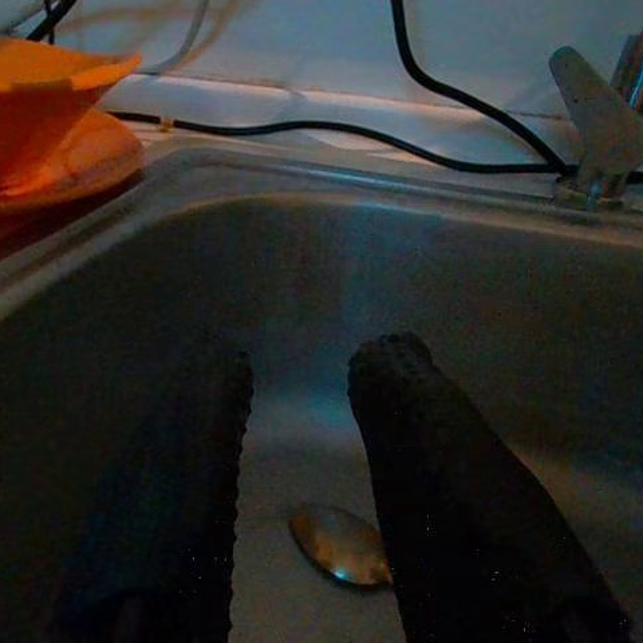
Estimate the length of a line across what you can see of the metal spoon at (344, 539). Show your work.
True span ≈ 3.9 cm
Opposite edges: (327, 574), (357, 515)
Apparent span = √((357 − 327)² + (574 − 515)²) = 66 px
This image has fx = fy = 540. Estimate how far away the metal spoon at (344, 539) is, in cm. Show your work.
Depth = focal length × true span ÷ apparent span = 540 × 3.9 ÷ 66 = 31.9 cm
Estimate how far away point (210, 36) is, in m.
0.402
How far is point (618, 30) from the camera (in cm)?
31.3
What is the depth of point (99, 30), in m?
0.421
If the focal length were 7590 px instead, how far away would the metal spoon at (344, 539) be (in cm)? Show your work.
Depth = focal length × true span ÷ apparent span = 7590 × 3.9 ÷ 66 = 448.5 cm
